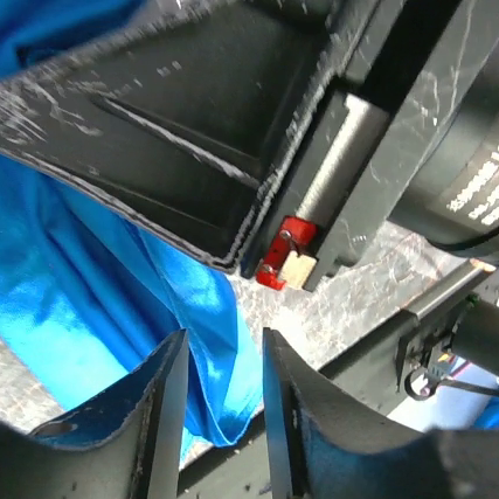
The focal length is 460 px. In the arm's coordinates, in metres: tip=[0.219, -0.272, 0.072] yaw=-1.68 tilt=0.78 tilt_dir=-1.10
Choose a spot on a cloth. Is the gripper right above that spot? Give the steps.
Cloth: at (80, 291)
Going straight down, the gripper lands at: (142, 282)
Offset right in the image ≈ -0.022 m
Offset up in the image ≈ 0.001 m
Image right, in the arm's axes = (cos(yaw), sin(yaw)) = (cos(-1.68), sin(-1.68)) = (-0.109, -0.994)
Image up, in the arm's axes = (-sin(yaw), cos(yaw)) = (0.994, -0.109)
Move = offset right × image right + offset up × image up = -0.022 × (-0.109, -0.994) + 0.001 × (0.994, -0.109) = (0.003, 0.022) m
Target = tip + move = (0.219, -0.272) + (0.003, 0.022) = (0.222, -0.250) m
Length of the move = √(0.003² + 0.022²) = 0.022 m
Lined up (within 0.02 m)? 0.022 ≥ 0.02, so no
